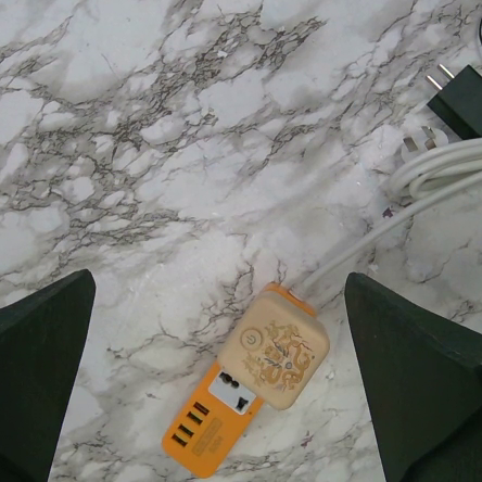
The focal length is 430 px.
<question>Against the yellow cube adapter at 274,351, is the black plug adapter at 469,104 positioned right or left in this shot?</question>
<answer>Right</answer>
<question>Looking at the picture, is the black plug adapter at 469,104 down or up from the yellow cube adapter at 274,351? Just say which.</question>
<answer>Up</answer>
